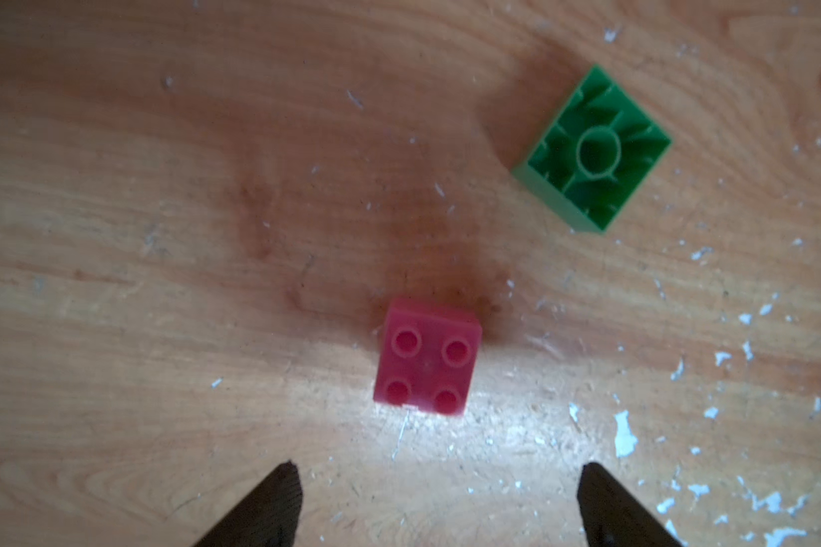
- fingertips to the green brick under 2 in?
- no
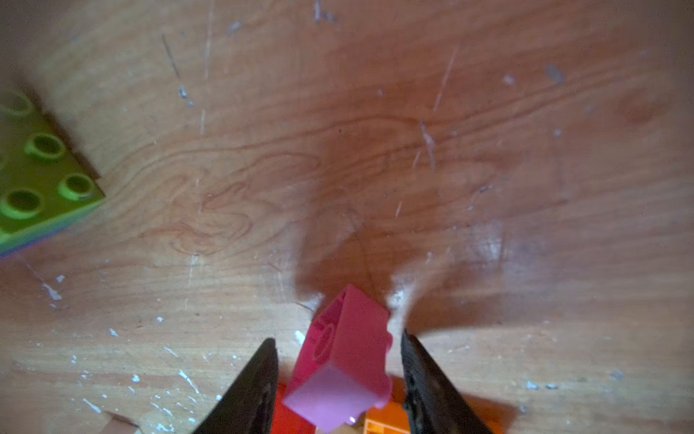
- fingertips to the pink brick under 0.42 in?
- no
